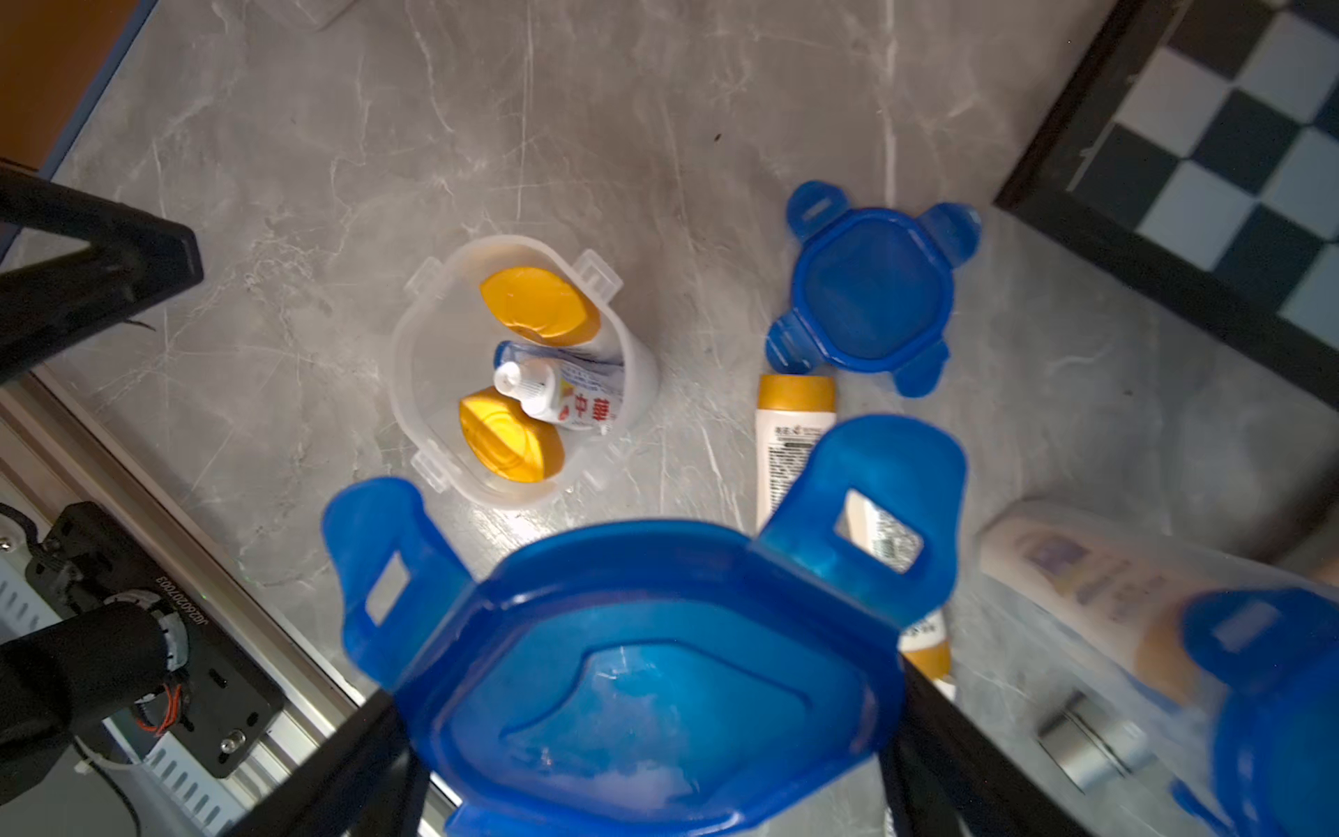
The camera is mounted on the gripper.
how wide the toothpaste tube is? 2.7 centimetres
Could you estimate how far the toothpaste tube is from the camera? 17.8 centimetres
